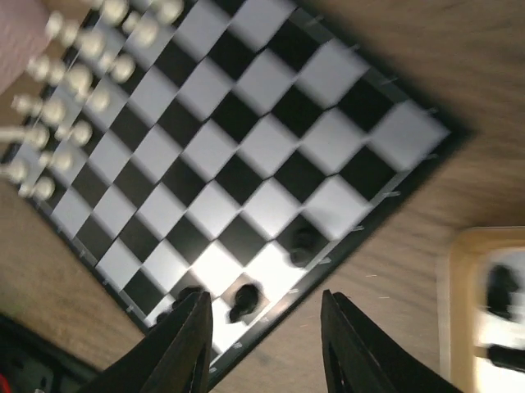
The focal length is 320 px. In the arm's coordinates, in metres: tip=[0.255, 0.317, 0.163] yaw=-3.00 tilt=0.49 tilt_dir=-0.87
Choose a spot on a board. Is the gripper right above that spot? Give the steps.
Board: at (256, 128)
Where the gripper would land: (317, 242)
Gap right in the image ≈ -0.044 m
Gap up in the image ≈ 0.079 m
Image right, in the arm's axes = (cos(yaw), sin(yaw)) = (cos(-3.00), sin(-3.00)) = (-0.990, -0.141)
Image up, in the arm's axes = (-sin(yaw), cos(yaw)) = (0.141, -0.990)
Move = gap right × image right + gap up × image up = -0.044 × (-0.990, -0.141) + 0.079 × (0.141, -0.990) = (0.055, -0.072) m
Target = tip + move = (0.255, 0.317) + (0.055, -0.072) = (0.310, 0.245) m
Distance to move = √(0.055² + (-0.072)²) = 0.091 m
Lined up (within 0.02 m)? 0.091 ≥ 0.02, so no
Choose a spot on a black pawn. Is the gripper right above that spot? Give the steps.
Black pawn: at (247, 299)
Where the gripper would land: (317, 242)
Gap right in the image ≈ -0.051 m
Gap up in the image ≈ -0.044 m
Image right, in the arm's axes = (cos(yaw), sin(yaw)) = (cos(-3.00), sin(-3.00)) = (-0.990, -0.141)
Image up, in the arm's axes = (-sin(yaw), cos(yaw)) = (0.141, -0.990)
Move = gap right × image right + gap up × image up = -0.051 × (-0.990, -0.141) + (-0.044) × (0.141, -0.990) = (0.044, 0.051) m
Target = tip + move = (0.255, 0.317) + (0.044, 0.051) = (0.299, 0.368) m
Distance to move = √(0.044² + 0.051²) = 0.067 m
Lined up (within 0.02 m)? 0.067 ≥ 0.02, so no
